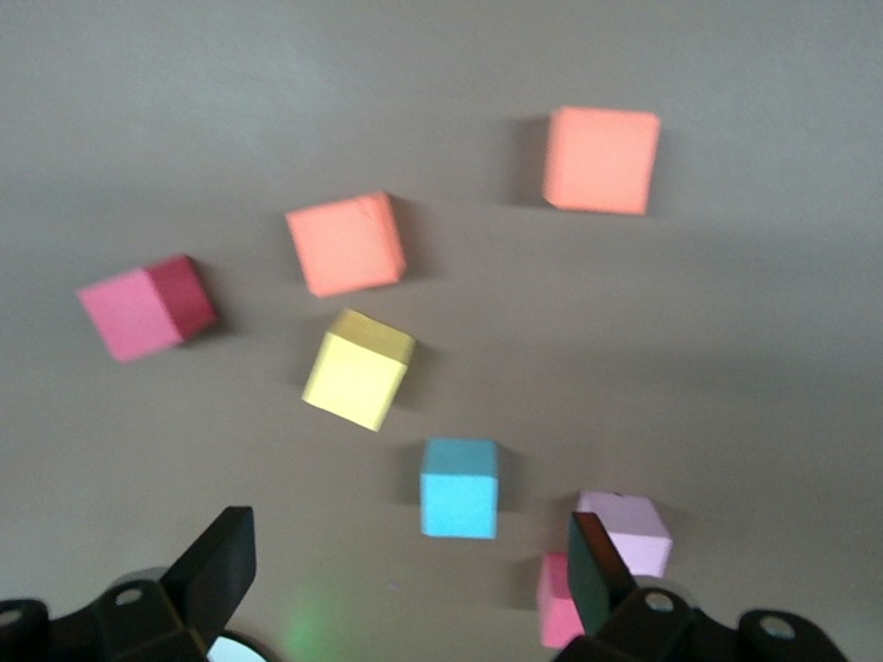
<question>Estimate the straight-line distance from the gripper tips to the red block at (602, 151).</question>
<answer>28.0 cm</answer>
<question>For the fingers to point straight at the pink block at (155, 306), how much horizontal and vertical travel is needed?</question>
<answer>left 20.8 cm / up 6.4 cm</answer>
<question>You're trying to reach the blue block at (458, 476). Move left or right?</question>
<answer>right</answer>
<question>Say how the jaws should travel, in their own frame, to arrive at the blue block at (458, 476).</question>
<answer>right 2.0 cm / down 7.4 cm / forward 26.3 cm</answer>
